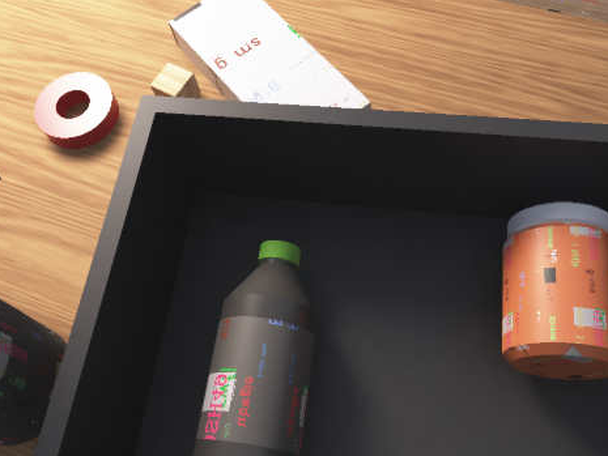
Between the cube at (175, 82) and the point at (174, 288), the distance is 183 millimetres.
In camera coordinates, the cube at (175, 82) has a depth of 551 millimetres.
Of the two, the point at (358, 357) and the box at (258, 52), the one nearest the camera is the point at (358, 357).
